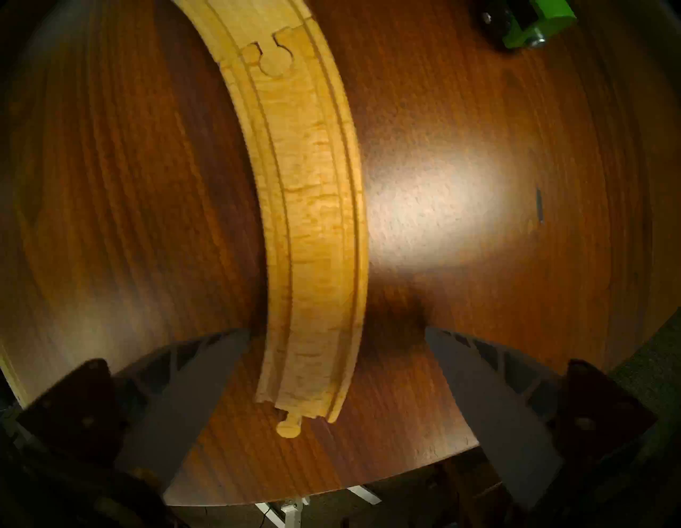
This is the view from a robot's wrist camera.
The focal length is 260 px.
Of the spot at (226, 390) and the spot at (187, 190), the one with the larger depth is the spot at (226, 390).
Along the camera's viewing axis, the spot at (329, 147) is 9.2 centimeters out.
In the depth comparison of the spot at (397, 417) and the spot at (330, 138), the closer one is the spot at (330, 138).
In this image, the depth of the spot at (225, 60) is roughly 8.3 centimeters.
